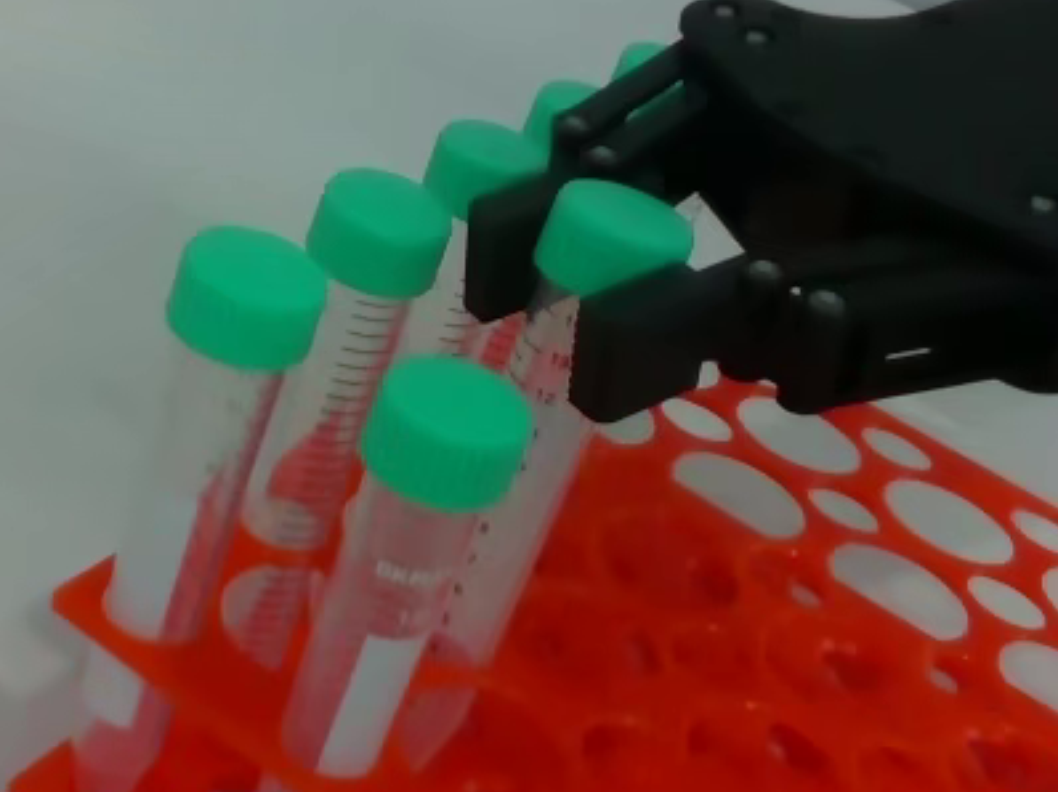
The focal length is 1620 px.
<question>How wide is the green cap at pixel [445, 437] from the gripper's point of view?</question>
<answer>2.0 cm</answer>
